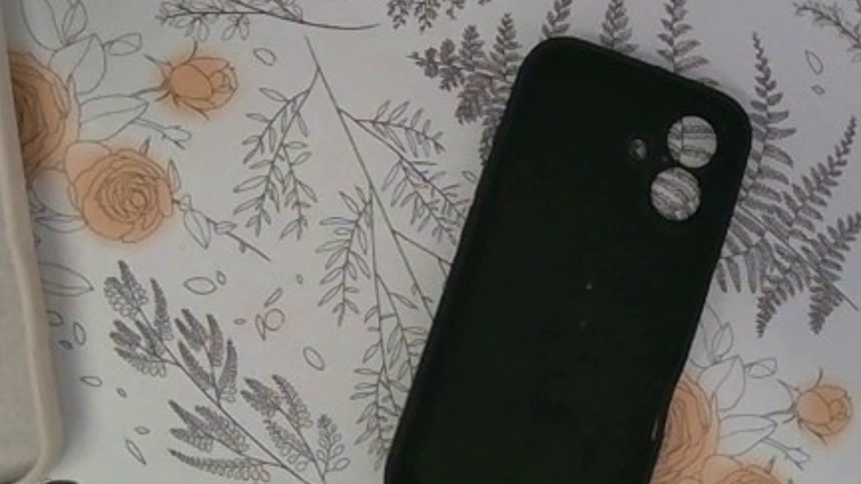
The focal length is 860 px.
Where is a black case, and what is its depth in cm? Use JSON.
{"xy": [576, 283], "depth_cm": 26.3}
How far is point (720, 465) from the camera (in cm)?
26.9
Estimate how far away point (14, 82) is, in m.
0.247
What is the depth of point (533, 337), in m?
0.260
